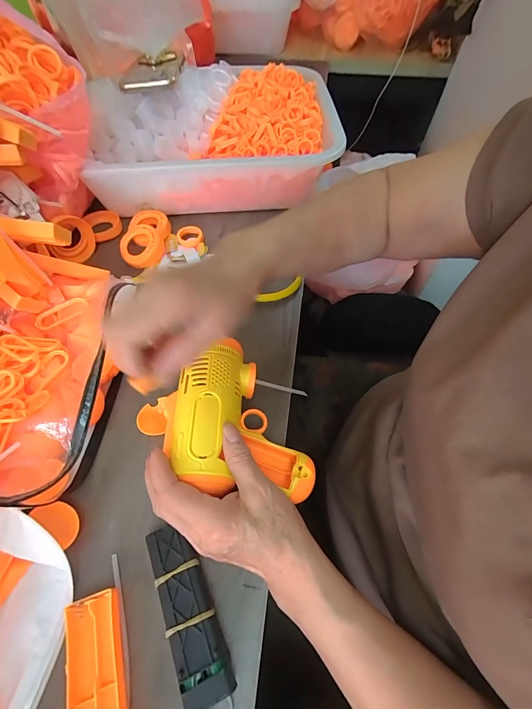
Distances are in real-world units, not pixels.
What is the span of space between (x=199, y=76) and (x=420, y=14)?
56.5 centimetres

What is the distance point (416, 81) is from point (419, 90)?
51mm

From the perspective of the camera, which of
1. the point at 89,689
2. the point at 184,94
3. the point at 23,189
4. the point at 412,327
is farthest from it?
the point at 412,327

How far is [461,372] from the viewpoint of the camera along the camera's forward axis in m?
0.201

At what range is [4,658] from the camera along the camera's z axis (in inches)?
8.20

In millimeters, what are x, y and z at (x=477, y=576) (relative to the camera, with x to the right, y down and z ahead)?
(112, 118, 165)

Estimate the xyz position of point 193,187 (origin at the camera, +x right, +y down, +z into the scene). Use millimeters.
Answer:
(-97, -220, 426)

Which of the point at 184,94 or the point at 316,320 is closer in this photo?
the point at 184,94

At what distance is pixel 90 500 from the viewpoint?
26.3cm

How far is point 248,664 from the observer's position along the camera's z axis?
210mm

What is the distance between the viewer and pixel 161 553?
9.13 inches

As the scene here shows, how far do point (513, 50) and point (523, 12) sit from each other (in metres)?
0.058

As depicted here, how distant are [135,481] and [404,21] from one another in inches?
41.63

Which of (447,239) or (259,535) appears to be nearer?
(259,535)

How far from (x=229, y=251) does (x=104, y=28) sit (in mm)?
487

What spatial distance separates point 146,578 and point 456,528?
0.741ft

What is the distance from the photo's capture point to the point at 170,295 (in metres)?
0.187

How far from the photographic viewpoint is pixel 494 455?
173mm

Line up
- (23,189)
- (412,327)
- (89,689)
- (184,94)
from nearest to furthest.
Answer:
(89,689)
(23,189)
(184,94)
(412,327)

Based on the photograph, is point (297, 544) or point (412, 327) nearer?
point (297, 544)

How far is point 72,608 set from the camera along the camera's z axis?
21.5 centimetres

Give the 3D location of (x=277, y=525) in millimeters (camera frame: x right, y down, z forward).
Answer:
(7, 116, 209)

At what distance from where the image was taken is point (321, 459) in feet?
1.369
